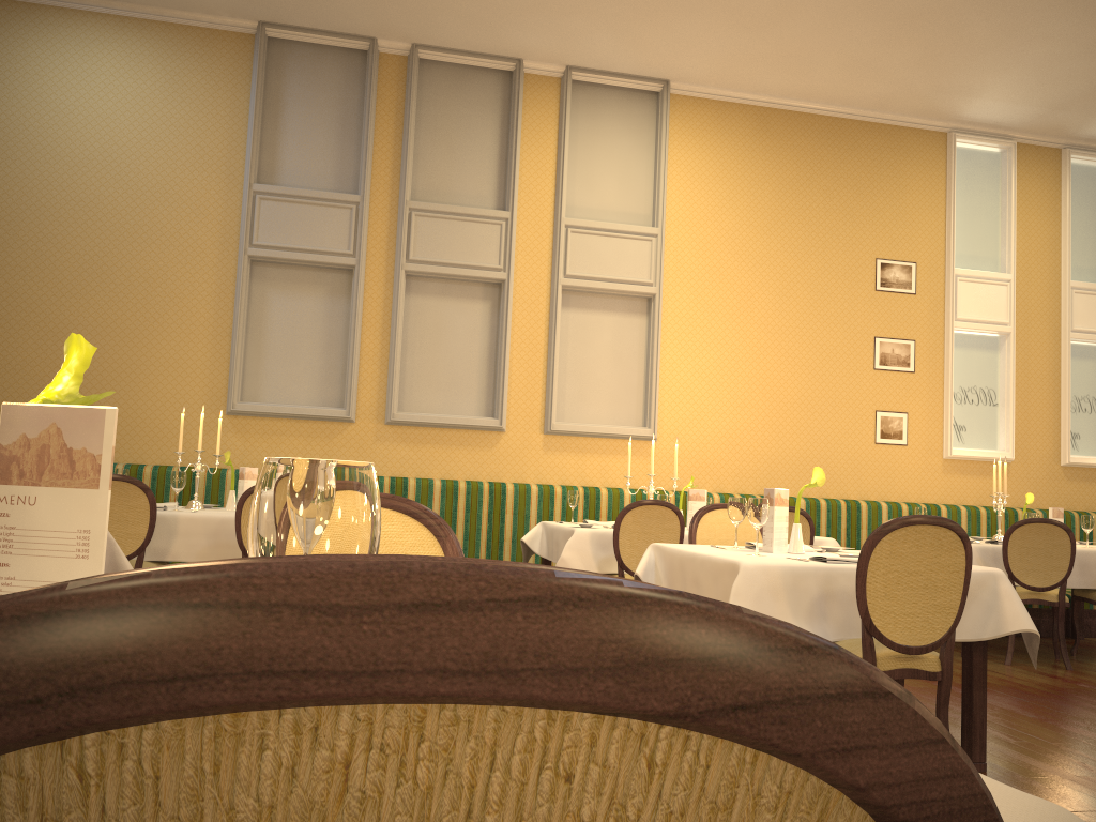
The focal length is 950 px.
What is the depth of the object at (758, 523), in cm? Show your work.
Endpoints: (763, 496), (755, 556)
Actual span ≈ 23.8 cm
Span in the image = sqrt((763 - 755)^2 + (556 - 496)^2) = 61 px
Distance = focal length * actual span / span in the image = 950 * 23.8 / 61 = 370.7 cm
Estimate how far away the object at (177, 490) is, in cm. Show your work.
Endpoints: (181, 471), (177, 509)
Actual span ≈ 21.7 cm
Span in the image = sqrt((181 - 177)^2 + (509 - 471)^2) = 38 px
Distance = focal length * actual span / span in the image = 950 * 21.7 / 38 = 542.5 cm
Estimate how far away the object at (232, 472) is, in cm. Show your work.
Endpoints: (226, 450), (233, 491)
Actual span ≈ 25.7 cm
Span in the image = sqrt((233 - 226)^2 + (491 - 450)^2) = 42 px
Distance = focal length * actual span / span in the image = 950 * 25.7 / 42 = 581.3 cm
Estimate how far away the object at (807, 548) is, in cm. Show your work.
Endpoints: (744, 545), (815, 550)
Actual span ≈ 32.1 cm
Span in the image = sqrt((815 - 744)^2 + (550 - 545)^2) = 71 px
Distance = focal length * actual span / span in the image = 950 * 32.1 / 71 = 429.5 cm
